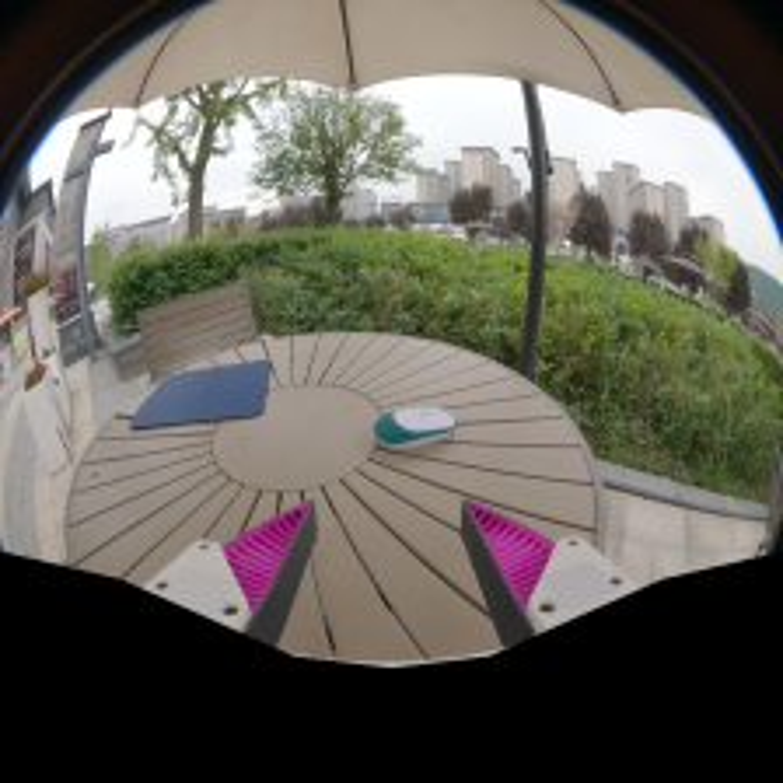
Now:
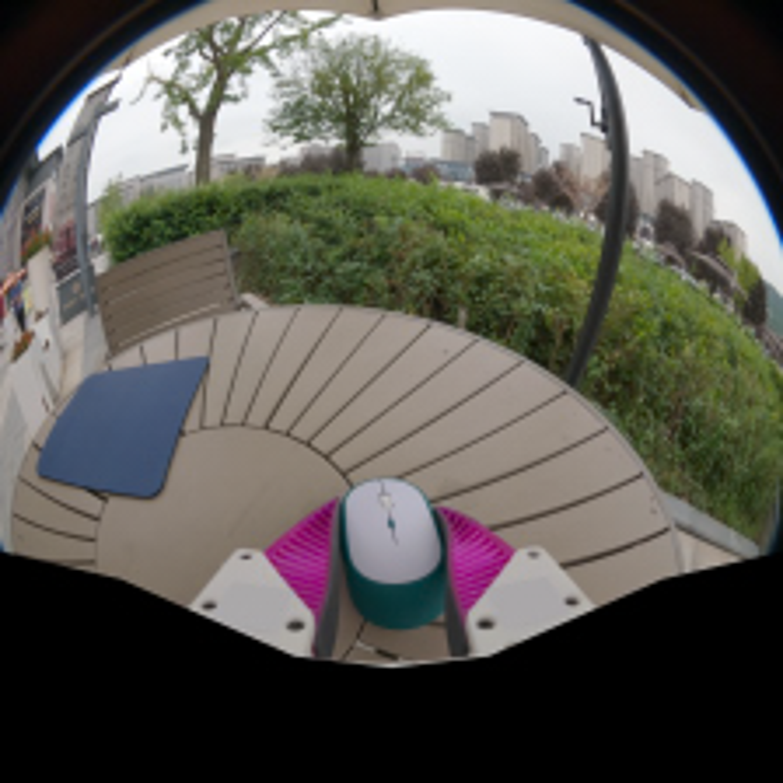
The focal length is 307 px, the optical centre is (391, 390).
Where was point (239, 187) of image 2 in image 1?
[231, 242]
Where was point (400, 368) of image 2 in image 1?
[389, 356]
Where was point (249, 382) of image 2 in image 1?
[303, 367]
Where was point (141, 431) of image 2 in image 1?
[236, 391]
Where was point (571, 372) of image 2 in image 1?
[522, 370]
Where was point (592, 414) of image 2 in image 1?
[507, 370]
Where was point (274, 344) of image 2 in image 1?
[311, 350]
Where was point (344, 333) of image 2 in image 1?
[353, 344]
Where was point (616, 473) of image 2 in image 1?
[520, 392]
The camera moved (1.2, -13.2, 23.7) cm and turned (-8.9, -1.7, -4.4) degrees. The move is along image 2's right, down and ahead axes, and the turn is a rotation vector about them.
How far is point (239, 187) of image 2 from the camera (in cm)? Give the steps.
Match in image 1: (231, 242)
Lens distortion: too large to triangulate
Estimated depth: about 247.3 cm
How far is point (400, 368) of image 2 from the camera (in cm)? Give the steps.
Match in image 1: (389, 356)
Lens distortion: small
Corrected for the turn = (389, 356) rotated by (8.9, 1.7, 4.4) degrees = (403, 307)
Shift in y = 307 - 368 = -61 px
Pixels from centre = 307 - 390 = -83 px
Depth = (focal length * move down - pixels from centre * move ahead) / shift = (307 * (-13.2) - (-83) * 23.7) / (-61) = (-4052.4 - (-1967.1)) / (-61) = -2085.3 / (-61) = 34.2 cm
